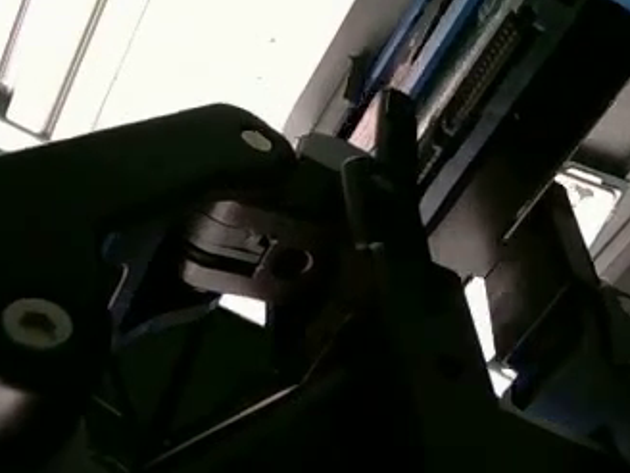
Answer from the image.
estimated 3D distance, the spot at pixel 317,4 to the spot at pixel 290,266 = 18.5 centimetres
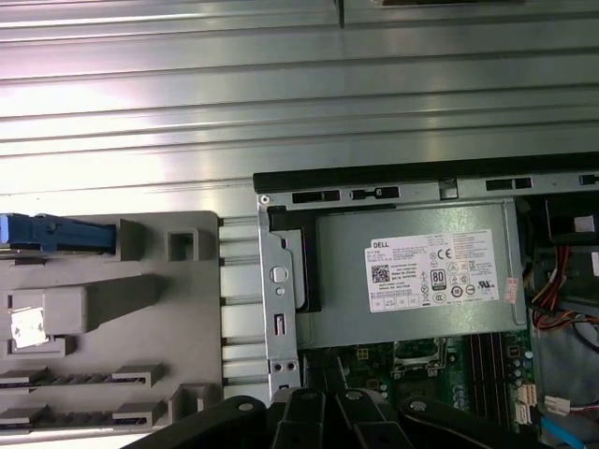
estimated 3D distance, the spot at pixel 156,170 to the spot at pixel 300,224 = 23.0 centimetres
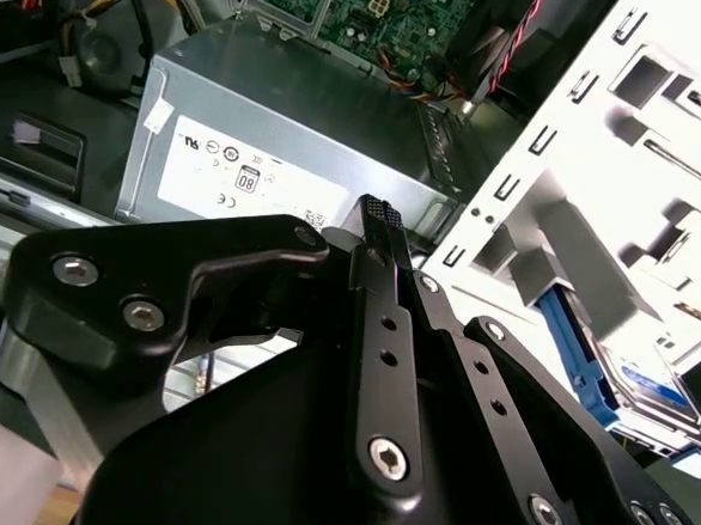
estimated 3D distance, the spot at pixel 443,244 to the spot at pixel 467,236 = 1.1 centimetres
